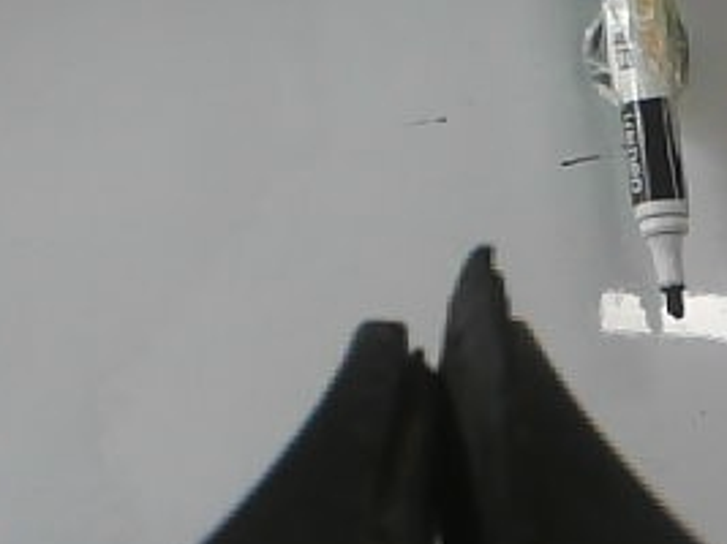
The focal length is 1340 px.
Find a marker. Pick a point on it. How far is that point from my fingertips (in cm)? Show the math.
Where the fingertips would meet: at (444, 497), depth: about 11.6 cm
Marker: at (643, 28), depth: about 36.8 cm
Ahead = object depth - fingertip depth = 36.8 - 11.6 = 25.2 cm
Right of the fingertips: about 5.4 cm
Down from the fingertips: about -5.7 cm
Total distance = sqrt(ahead^2 + right^2 + down^2) = sqrt(25.2^2 + 5.4^2 + (-5.7)^2) = 26.4 cm
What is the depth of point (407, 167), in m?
0.39
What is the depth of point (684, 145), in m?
0.39
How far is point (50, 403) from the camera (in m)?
0.37
